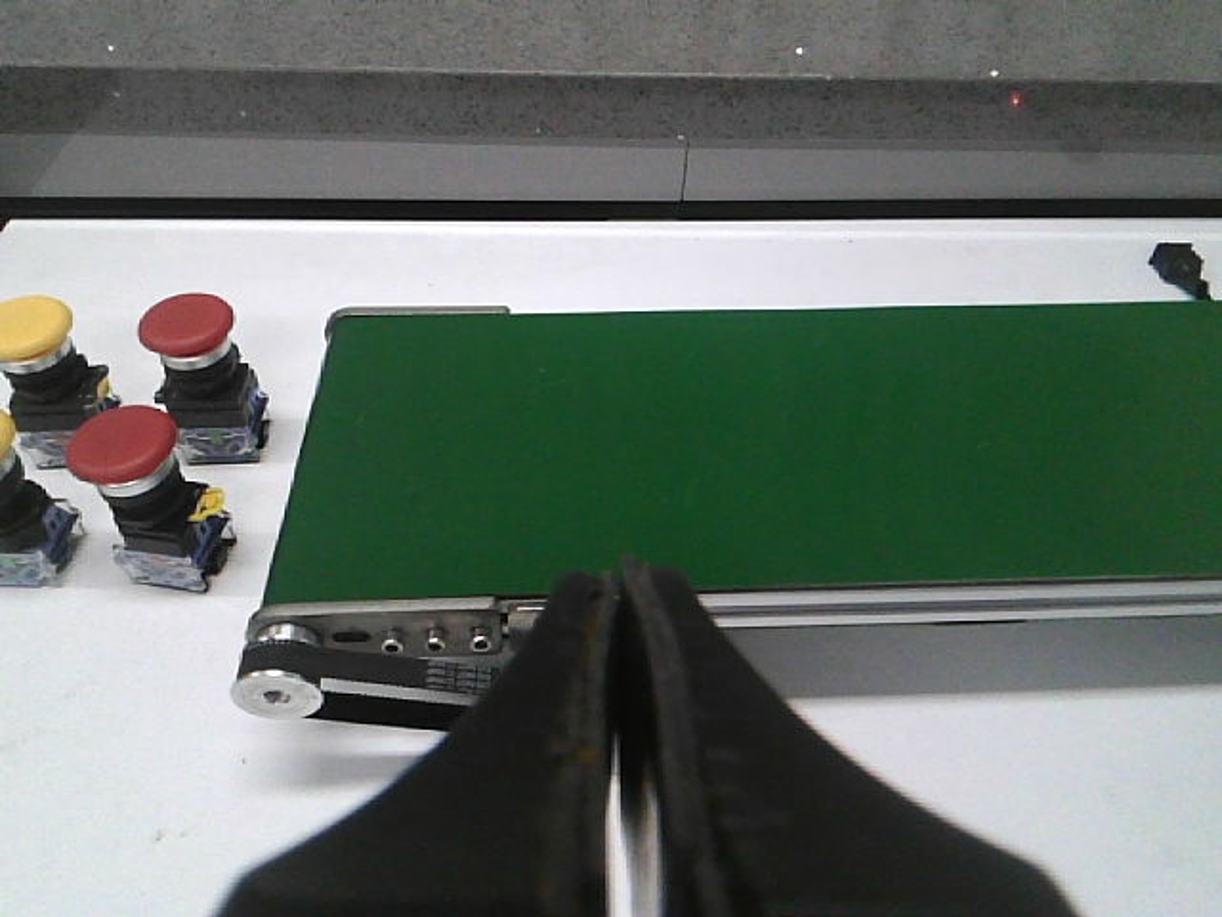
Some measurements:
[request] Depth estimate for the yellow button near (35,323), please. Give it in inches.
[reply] around 15.3 inches
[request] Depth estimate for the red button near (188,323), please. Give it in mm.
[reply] around 393 millimetres
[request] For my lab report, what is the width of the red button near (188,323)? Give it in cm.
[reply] around 3.6 centimetres
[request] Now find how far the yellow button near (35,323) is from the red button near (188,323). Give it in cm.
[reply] around 6.1 centimetres
